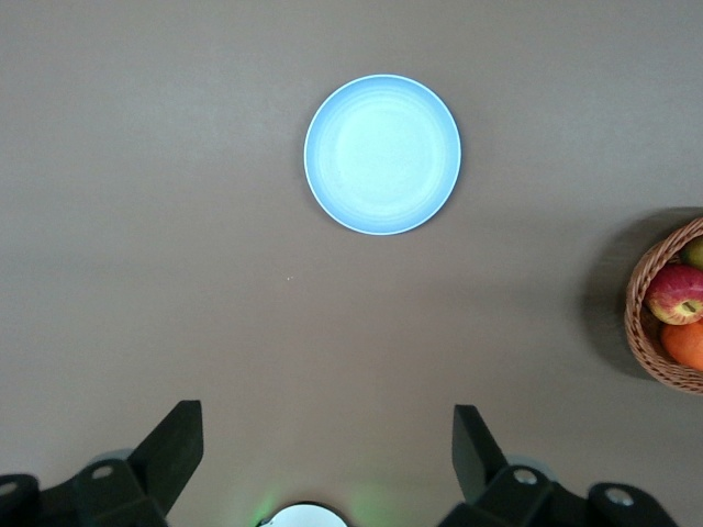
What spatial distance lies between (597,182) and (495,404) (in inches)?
13.56

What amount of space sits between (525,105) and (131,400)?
0.727m

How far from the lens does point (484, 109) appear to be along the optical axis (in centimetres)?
53.9

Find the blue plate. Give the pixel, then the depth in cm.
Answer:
(383, 154), 55.5 cm

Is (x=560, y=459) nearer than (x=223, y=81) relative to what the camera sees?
No

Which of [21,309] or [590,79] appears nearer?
[590,79]

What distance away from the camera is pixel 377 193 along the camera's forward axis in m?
0.567

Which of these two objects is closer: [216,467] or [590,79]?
[590,79]

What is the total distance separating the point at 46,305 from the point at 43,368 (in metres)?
0.110

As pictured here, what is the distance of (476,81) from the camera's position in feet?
1.746

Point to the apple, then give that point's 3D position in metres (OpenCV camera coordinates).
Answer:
[677, 294], at (0.383, 0.032, 0.501)

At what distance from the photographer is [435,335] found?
618mm

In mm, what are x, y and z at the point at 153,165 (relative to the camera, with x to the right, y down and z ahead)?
(-279, -143, 586)

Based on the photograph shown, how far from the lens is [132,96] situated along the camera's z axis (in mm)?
566

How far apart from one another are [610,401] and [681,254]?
0.236 m

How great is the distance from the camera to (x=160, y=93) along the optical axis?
0.563 metres

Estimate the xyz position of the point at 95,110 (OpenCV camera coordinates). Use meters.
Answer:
(-0.354, -0.215, 0.574)

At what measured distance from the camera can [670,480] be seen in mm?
646

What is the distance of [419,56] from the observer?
0.530 metres
